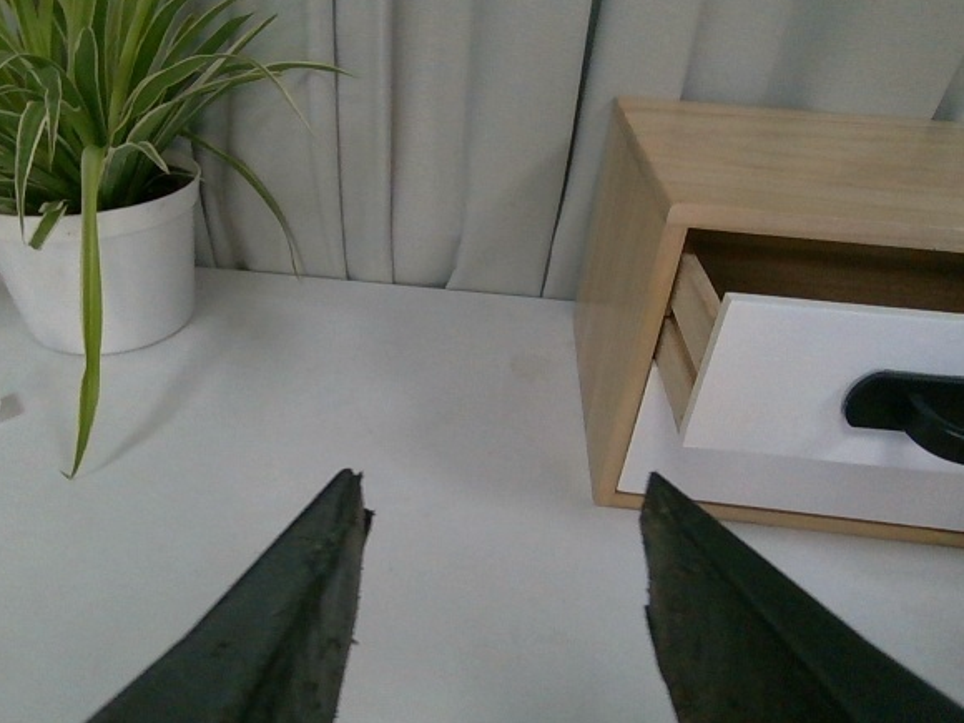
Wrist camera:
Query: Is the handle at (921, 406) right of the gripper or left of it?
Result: right
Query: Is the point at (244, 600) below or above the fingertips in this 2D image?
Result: below
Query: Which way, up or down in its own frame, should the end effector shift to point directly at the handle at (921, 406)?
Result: down
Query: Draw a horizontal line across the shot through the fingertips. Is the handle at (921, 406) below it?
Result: no
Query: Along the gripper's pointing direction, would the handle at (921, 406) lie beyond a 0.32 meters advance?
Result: no
